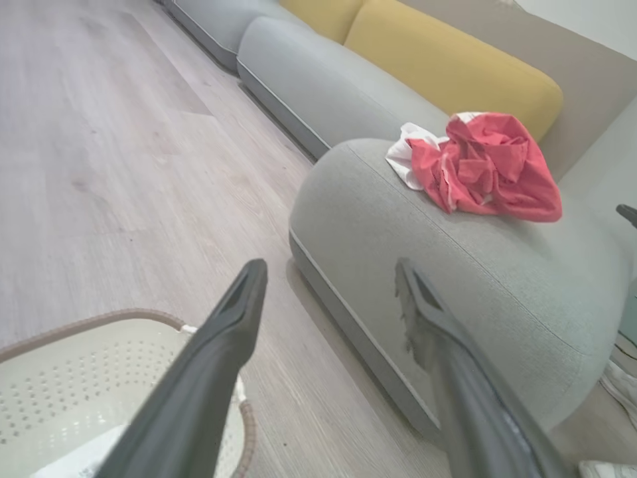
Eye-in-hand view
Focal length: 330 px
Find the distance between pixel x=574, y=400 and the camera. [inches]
~15.8 in
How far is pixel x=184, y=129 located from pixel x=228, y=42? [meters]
~0.862 m
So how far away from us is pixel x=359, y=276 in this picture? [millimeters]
~580 mm
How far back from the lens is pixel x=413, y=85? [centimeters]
~162.5 cm
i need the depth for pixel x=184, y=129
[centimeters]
~112.2 cm
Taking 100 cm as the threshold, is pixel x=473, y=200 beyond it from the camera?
No
